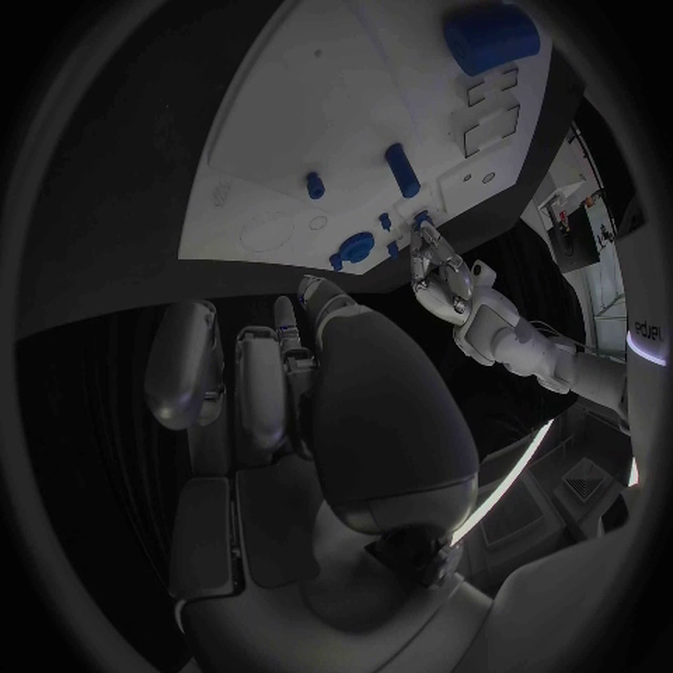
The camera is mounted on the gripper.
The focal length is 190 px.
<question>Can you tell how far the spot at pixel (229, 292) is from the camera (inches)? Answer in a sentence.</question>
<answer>The distance from the camera to the spot at pixel (229, 292) is 11.9 in.</answer>
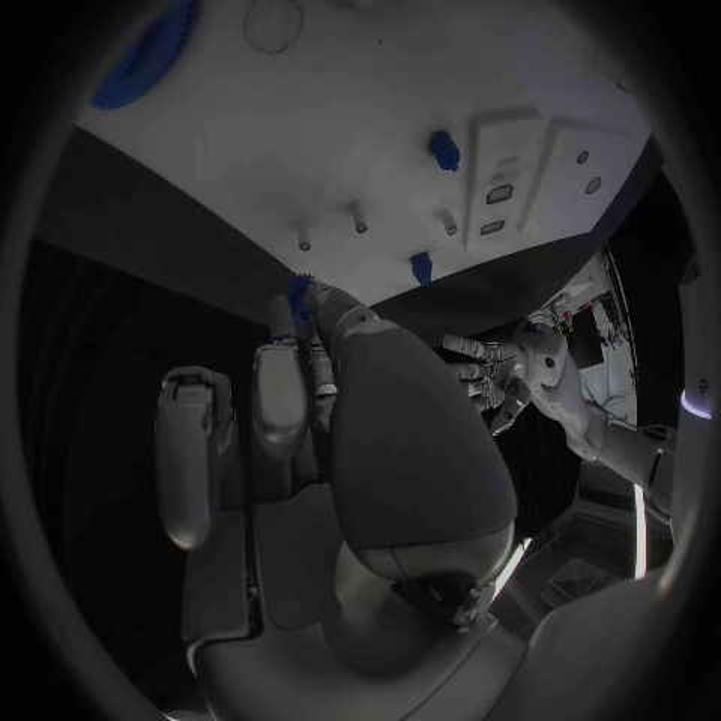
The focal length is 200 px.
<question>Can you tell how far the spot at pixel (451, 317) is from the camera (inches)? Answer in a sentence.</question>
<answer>The distance from the camera to the spot at pixel (451, 317) is 15.5 in.</answer>
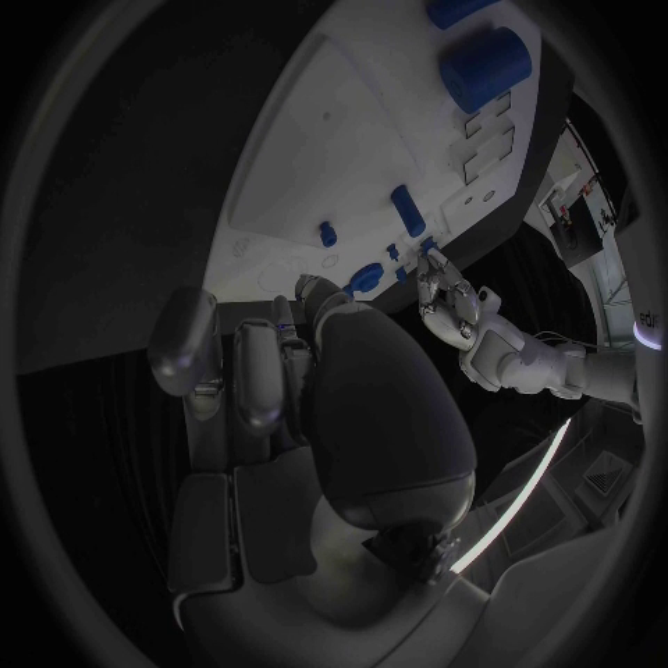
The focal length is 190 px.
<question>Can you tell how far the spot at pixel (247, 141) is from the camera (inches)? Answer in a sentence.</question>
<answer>The distance from the camera to the spot at pixel (247, 141) is 3.7 in.</answer>
